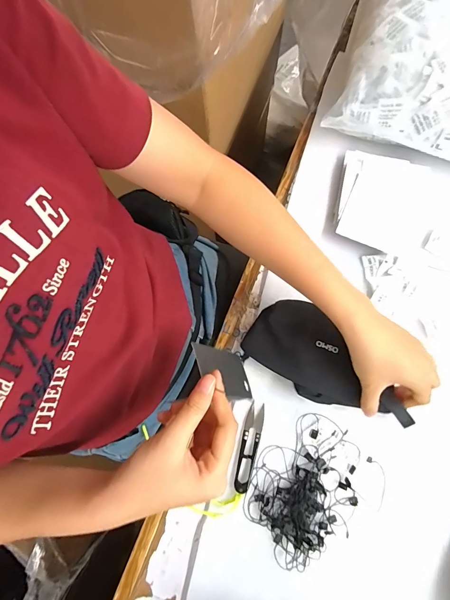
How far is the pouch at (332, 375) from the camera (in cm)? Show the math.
Edge pixels: (258, 315), (414, 424)
Real span ~ 23.0 cm
Apparent span = sqrt((414 - 258)**2 + (424 - 315)**2) = 190 px
Focal length ~ 320 px
Depth = focal length * real span / apparent span = 320 * 23.0 / 190 = 38.7 cm
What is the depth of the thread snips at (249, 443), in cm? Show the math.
Edge pixels: (260, 407), (241, 495)
Real span ~ 11.0 cm
Apparent span = sqrt((260 - 241)**2 + (495 - 407)**2) = 90 px
Depth = focal length * real span / apparent span = 320 * 11.0 / 90 = 39.1 cm
